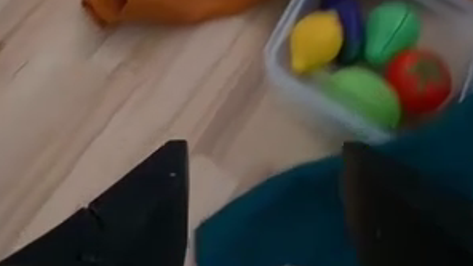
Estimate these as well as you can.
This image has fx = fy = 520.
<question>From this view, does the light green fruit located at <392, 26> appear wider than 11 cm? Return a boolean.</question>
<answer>false</answer>
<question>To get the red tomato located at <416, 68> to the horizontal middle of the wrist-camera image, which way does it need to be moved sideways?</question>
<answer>left</answer>
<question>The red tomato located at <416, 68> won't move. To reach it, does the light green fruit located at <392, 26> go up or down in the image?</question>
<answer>down</answer>
